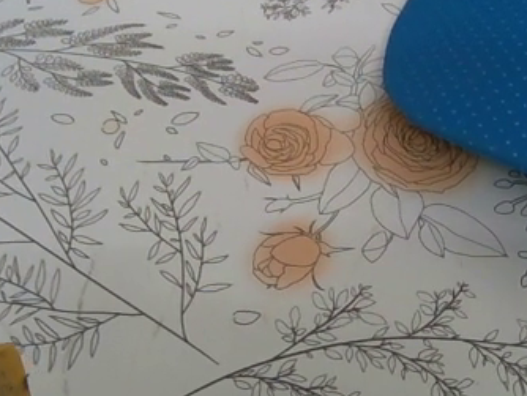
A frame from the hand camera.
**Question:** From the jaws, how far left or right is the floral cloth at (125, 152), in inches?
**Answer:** 2.4 to the left

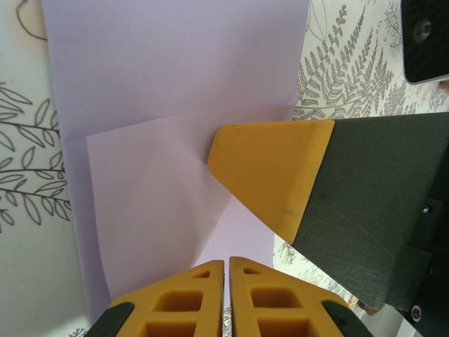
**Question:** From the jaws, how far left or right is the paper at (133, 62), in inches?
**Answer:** 1.0 to the left

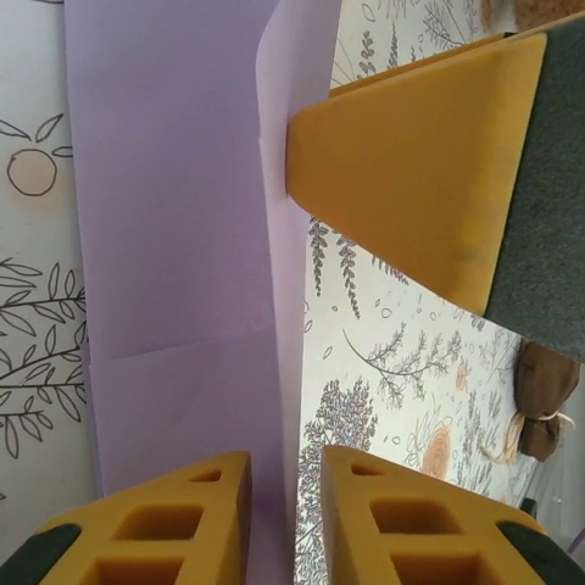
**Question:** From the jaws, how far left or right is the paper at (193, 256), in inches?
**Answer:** 0.7 to the left

